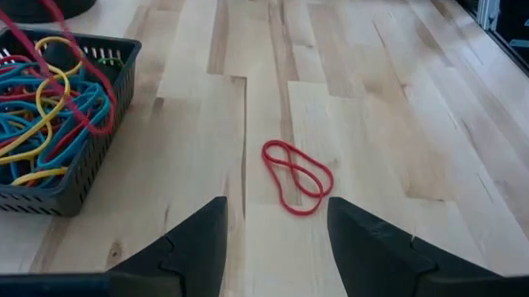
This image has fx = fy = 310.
How much do the fingers need to go left or right to get in line with the bin seen at (33, 125) in millimetres? No need to be exact. Don't use digits.
Left one hundred forty-nine millimetres
what is distance of the bin seen at (33, 125) to the camera
I need it in millimetres. No need to be exact. Don't use digits.
One hundred ninety-five millimetres
